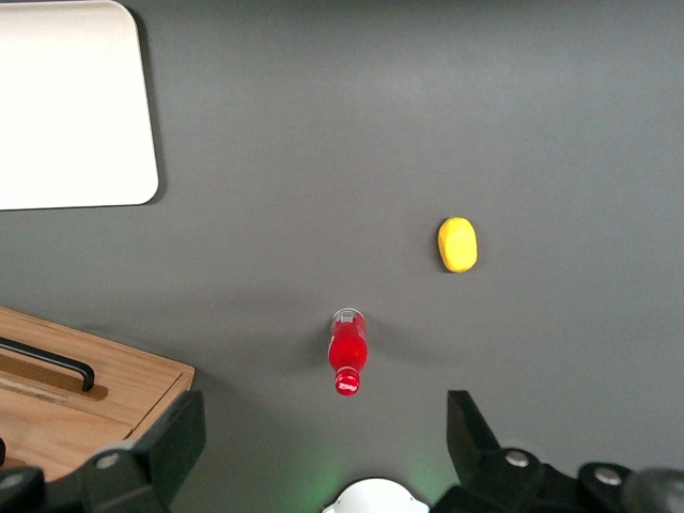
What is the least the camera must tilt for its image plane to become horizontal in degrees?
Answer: 13
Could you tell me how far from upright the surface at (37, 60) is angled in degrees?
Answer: 90
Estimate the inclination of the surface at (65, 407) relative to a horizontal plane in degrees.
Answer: 85
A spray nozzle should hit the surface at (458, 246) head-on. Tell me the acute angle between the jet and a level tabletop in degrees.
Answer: 87
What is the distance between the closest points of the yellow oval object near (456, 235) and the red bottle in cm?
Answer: 14.1
